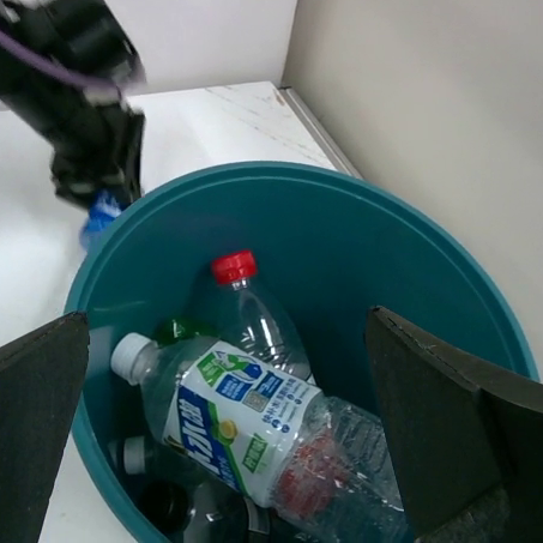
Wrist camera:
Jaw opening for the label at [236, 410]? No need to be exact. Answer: Approx. 72 mm
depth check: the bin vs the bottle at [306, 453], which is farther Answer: The bin
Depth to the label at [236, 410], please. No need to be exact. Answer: Approx. 262 mm
